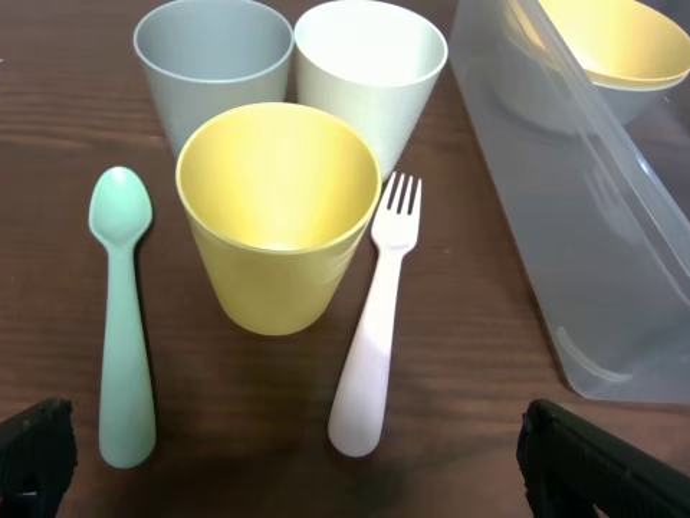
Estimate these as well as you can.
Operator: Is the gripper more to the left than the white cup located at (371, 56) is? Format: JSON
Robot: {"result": true}
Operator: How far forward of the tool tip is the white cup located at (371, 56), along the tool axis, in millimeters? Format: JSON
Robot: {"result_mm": 213}
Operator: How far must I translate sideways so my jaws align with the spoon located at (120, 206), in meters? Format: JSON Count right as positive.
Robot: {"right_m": -0.09}
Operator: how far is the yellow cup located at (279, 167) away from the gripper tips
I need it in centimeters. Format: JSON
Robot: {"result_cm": 14}
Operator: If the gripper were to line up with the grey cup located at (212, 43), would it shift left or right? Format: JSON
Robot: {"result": "left"}
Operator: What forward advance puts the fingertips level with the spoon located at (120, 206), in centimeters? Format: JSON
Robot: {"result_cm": 17}
